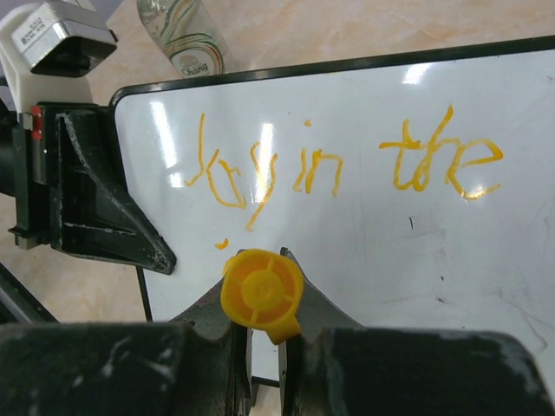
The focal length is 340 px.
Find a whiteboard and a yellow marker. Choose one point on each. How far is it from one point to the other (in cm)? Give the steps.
Whiteboard: at (451, 261), depth ≈ 17.7 cm
Yellow marker: at (263, 293), depth ≈ 7.7 cm
Difference across the image ≈ 9.5 cm
Depth difference = 17.7 - 7.7 = 10.0 cm
Total distance = √(difference across the image² + depth difference²) = √(9.5² + 10.0²) = 13.8 cm
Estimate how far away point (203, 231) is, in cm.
22.4
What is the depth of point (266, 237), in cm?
21.0
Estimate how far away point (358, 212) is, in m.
0.186
